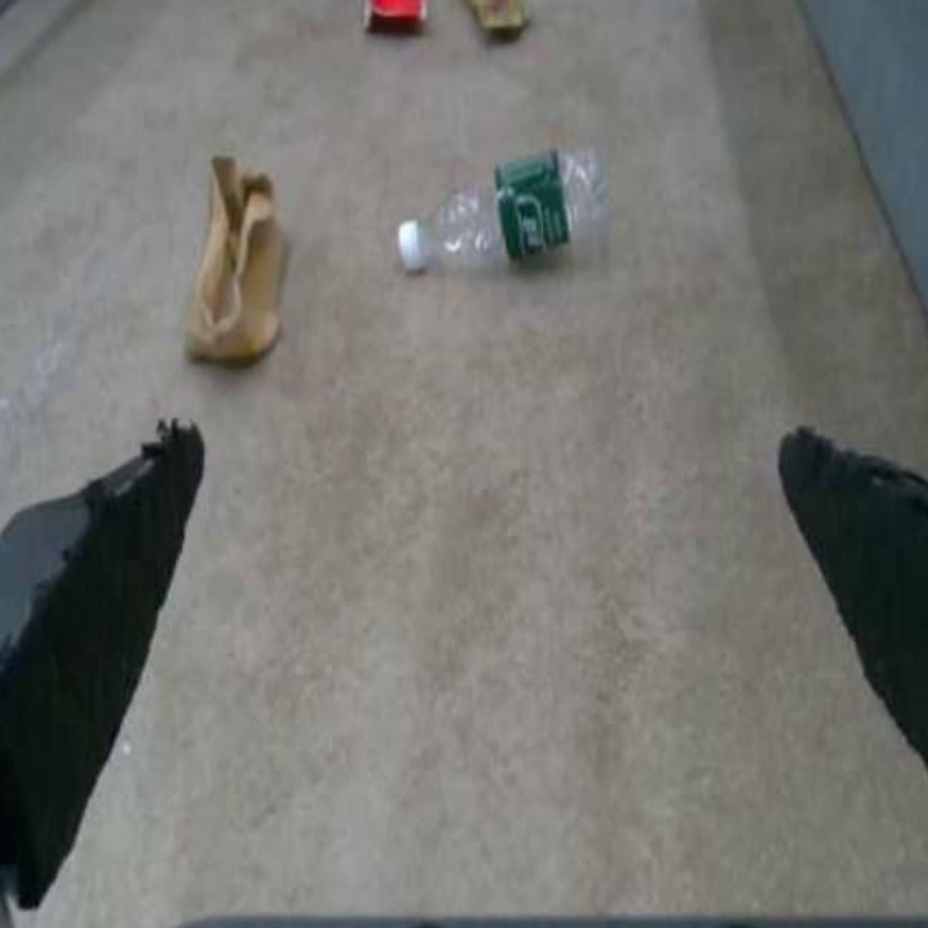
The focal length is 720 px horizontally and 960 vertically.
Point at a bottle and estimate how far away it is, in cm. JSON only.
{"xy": [542, 206], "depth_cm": 58.6}
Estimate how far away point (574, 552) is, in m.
0.456
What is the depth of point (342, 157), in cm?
78.5
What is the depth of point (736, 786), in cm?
36.4
